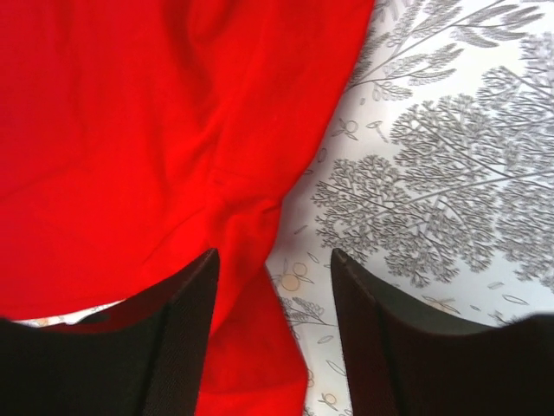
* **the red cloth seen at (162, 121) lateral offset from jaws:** left by 6.7 cm
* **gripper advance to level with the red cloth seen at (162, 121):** 8.8 cm
